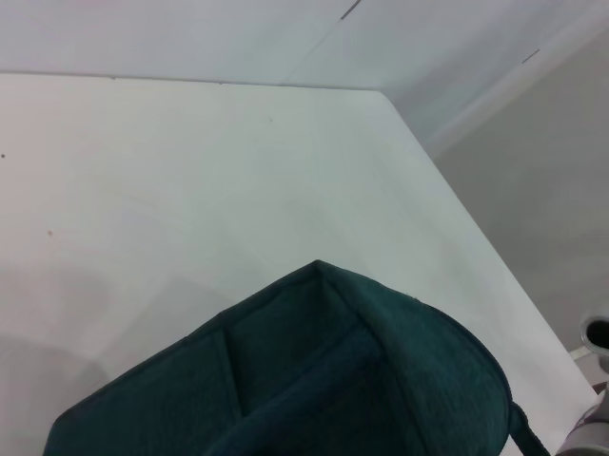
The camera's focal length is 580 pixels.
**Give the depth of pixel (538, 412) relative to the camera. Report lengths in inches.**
26.5 in

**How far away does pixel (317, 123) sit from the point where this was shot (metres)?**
0.687 m

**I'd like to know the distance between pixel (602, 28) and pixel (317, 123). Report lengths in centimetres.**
92.0 cm

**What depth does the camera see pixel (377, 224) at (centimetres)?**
65.5 cm

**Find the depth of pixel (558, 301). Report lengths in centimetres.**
158.3 cm

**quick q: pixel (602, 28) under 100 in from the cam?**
yep

